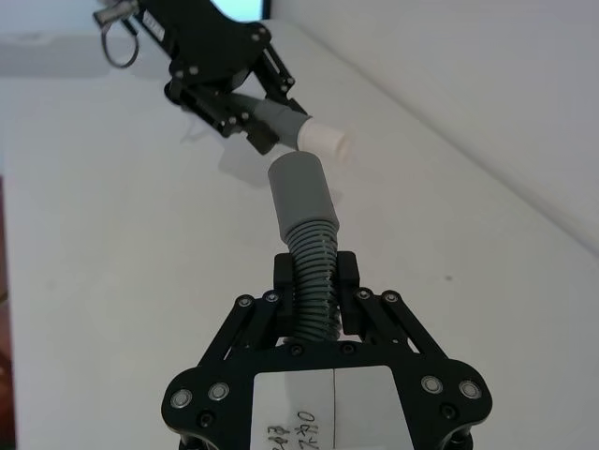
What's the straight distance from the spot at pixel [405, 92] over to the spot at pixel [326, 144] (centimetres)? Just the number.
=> 31.3
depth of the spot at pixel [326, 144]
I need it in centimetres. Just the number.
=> 21.9
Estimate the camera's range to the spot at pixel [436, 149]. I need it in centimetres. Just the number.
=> 42.5
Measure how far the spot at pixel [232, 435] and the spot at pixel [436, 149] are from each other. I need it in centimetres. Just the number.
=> 40.0
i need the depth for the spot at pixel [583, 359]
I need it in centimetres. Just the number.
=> 26.3
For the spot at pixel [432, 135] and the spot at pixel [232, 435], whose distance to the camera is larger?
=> spot at pixel [432, 135]
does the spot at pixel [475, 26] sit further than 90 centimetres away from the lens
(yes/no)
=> No.
